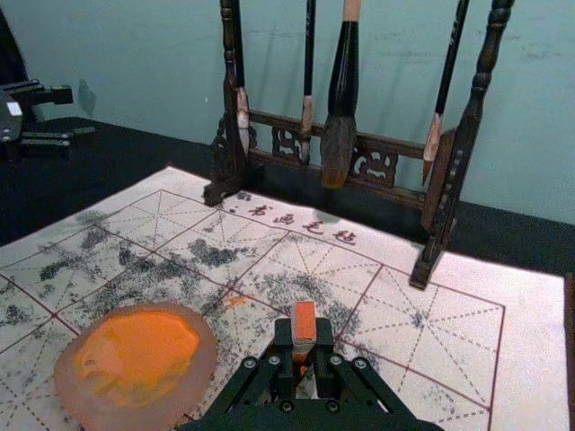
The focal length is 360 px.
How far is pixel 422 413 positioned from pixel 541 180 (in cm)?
29.8

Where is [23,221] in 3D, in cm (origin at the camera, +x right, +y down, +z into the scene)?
(-29.7, 0.7, 39.8)

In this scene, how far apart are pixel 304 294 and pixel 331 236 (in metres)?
0.085

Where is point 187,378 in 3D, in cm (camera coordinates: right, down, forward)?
(-6.1, 10.1, 21.9)

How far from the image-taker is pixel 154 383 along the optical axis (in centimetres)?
21.6

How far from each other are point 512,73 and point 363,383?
1.163 ft

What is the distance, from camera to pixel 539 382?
22.4cm

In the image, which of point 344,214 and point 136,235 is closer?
point 136,235

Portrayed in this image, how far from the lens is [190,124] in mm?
606

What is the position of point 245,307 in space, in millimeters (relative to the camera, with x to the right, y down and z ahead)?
(-32, 74, 285)

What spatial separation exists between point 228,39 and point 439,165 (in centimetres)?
24.5

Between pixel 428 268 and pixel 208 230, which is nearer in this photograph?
pixel 428 268

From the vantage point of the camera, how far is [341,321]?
271mm

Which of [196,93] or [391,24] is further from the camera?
[196,93]

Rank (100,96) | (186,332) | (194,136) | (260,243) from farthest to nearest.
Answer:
(100,96), (194,136), (260,243), (186,332)

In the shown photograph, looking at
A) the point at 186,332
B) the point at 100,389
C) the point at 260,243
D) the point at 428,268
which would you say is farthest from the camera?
the point at 260,243

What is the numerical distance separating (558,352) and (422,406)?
0.112 meters

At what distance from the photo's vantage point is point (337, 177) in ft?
1.084

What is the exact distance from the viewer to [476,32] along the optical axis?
1.144 feet

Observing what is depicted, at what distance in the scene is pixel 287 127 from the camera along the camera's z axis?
36.8 centimetres

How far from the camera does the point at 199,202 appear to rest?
1.419 ft

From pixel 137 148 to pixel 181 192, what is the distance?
0.647ft

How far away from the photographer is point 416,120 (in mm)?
414
